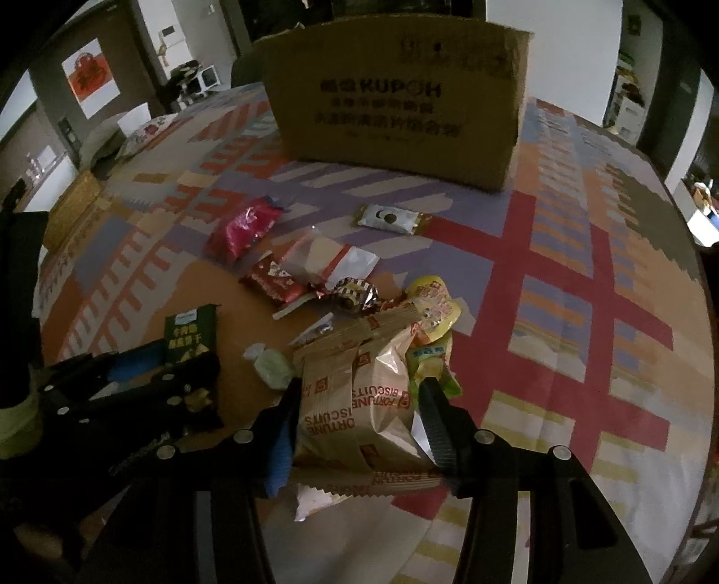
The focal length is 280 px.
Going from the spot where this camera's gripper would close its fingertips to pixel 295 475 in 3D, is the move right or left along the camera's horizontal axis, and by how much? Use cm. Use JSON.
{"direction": "left", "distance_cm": 2.7}

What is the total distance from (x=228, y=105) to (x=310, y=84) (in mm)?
561

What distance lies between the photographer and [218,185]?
0.929ft

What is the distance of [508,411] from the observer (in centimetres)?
13.4

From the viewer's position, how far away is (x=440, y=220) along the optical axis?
0.206m

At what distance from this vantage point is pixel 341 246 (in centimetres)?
19.2

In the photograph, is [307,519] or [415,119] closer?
[307,519]

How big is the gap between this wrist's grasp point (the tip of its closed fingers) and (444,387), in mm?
42

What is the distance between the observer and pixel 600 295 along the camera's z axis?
157mm

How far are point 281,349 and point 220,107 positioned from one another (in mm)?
752

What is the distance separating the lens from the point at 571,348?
144 millimetres

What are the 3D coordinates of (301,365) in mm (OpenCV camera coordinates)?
(-28, 25, 120)

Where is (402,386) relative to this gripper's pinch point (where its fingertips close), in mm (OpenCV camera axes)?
(12, -10, -35)

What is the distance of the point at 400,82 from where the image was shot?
0.155m

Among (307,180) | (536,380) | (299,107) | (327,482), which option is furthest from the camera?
(307,180)

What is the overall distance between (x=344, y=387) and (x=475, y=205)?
194 mm

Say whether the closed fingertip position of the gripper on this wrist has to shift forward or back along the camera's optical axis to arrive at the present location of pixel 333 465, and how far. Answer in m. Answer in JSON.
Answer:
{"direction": "back", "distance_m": 0.045}

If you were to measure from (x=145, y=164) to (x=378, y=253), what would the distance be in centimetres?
64.3

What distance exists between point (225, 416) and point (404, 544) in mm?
131

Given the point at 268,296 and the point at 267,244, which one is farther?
the point at 267,244

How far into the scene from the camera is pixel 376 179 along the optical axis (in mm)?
241

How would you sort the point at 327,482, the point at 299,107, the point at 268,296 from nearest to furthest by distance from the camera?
the point at 327,482 < the point at 268,296 < the point at 299,107

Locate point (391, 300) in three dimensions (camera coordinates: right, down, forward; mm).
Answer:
(17, -6, 174)

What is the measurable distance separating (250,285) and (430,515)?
0.626ft

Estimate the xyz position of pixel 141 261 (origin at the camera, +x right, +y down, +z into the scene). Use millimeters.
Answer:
(-259, -55, 242)

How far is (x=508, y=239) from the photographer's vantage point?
19.0 cm

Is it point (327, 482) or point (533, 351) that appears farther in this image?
point (533, 351)
